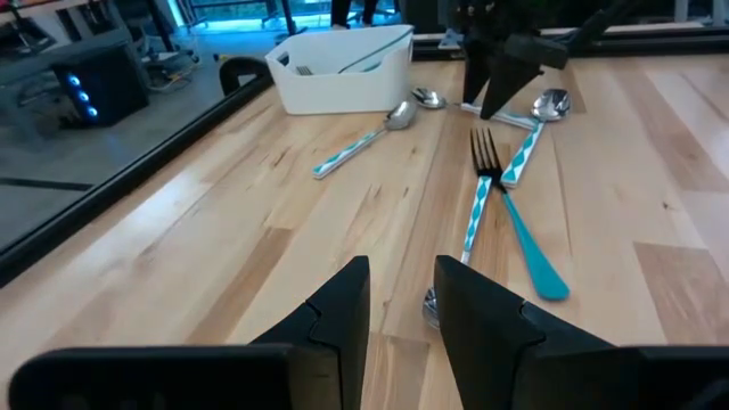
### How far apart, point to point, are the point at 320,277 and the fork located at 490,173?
I'd say 0.19 meters.

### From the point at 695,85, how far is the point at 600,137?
Straight line: 0.20 meters.

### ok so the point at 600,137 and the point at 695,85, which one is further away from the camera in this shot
The point at 695,85 is the more distant one.

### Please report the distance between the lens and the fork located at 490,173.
It's roughly 0.35 meters from the lens.

